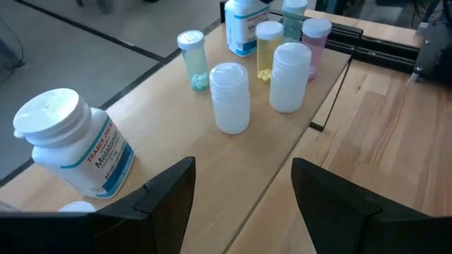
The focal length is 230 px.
| the pink bottle at (316, 25) lateral side vs the fingertips | right |
| TCP correction for the yellowish bottle at (269, 28) | right by 3cm, up by 7cm |
| the yellowish bottle at (269, 28) offset from the fingertips along pointing direction | 13cm |
| wrist frame vert delta from the gripper's centerline to the pink bottle at (316, 25) | up by 7cm |
| fingertip plane to the pink bottle at (316, 25) | 15cm |
